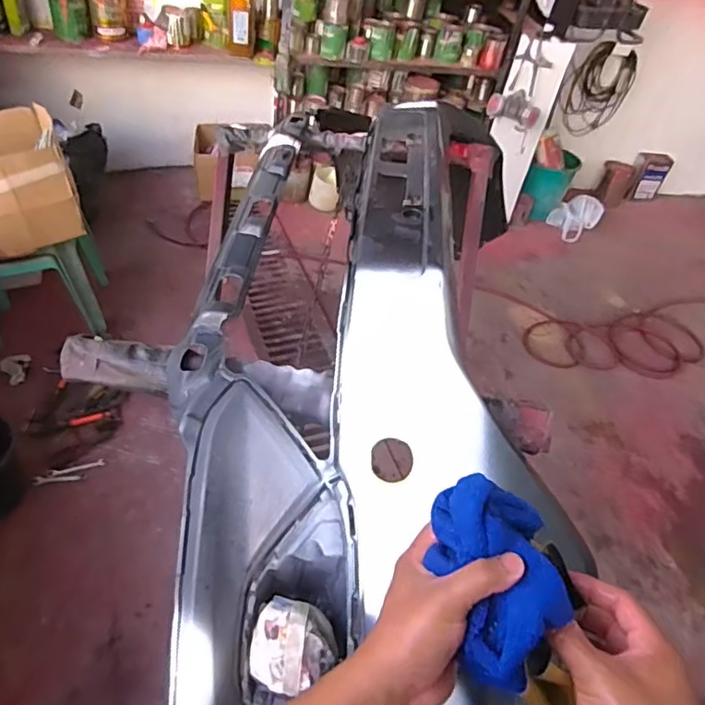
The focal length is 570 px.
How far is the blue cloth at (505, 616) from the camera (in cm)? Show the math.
Edge pixels: (449, 487), (524, 691)
Actual span ≈ 15.7 cm
Span in the image = √((524 − 449)² + (691 − 487)²) = 217 px
Depth = focal length × actual span ÷ span in the image = 570 × 15.7 ÷ 217 = 41.2 cm
